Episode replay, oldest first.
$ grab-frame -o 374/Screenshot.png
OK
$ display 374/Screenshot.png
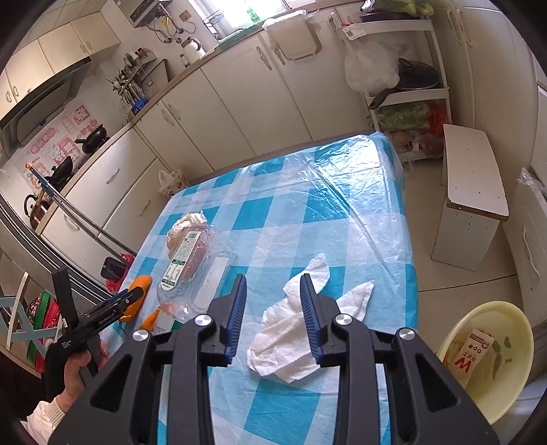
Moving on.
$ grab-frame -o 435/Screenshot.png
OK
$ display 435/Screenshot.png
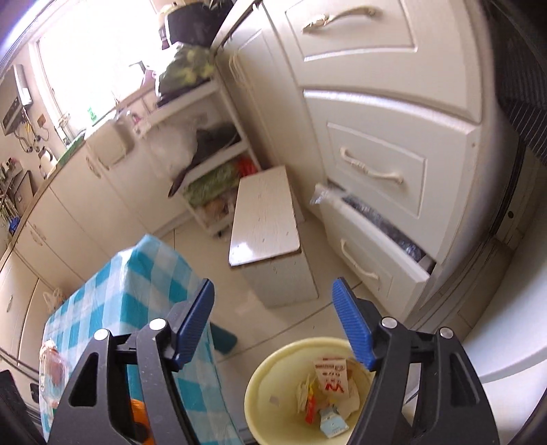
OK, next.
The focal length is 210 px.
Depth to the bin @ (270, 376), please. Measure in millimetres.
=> 291 millimeters
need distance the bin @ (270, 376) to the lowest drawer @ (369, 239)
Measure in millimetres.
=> 297 millimeters
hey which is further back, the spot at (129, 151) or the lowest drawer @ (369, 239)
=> The spot at (129, 151)
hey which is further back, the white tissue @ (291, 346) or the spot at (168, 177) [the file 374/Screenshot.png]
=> The spot at (168, 177)
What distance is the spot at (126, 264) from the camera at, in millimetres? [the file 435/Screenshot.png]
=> 300 millimeters
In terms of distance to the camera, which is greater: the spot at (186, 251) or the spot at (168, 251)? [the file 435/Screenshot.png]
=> The spot at (186, 251)
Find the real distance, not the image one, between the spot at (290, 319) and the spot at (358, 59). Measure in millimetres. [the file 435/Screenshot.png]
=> 626 millimeters
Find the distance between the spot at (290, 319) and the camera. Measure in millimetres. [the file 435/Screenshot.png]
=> 584 millimeters
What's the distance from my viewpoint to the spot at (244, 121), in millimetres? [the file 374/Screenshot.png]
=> 1051 millimeters
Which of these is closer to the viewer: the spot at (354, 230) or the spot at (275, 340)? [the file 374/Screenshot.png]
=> The spot at (275, 340)
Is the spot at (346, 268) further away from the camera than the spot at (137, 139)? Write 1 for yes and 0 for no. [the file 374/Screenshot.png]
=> 0
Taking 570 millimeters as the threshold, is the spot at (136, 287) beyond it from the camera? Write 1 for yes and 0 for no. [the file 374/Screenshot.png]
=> 0
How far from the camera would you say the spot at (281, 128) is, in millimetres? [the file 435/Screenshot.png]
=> 559 millimeters
